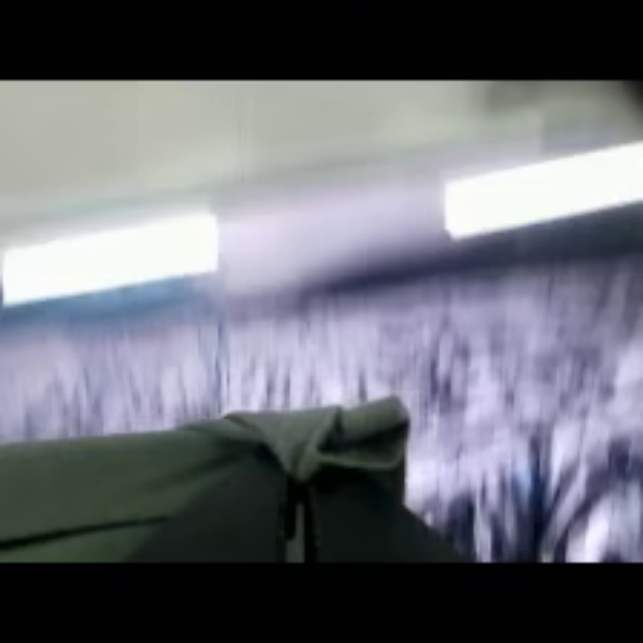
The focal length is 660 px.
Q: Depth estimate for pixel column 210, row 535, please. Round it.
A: roughly 4 in
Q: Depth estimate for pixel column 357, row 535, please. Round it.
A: roughly 4 in
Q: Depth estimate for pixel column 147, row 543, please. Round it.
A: roughly 4 in
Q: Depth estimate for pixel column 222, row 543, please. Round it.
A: roughly 4 in
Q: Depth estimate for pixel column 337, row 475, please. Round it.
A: roughly 5 in
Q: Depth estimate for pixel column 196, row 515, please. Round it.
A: roughly 4 in
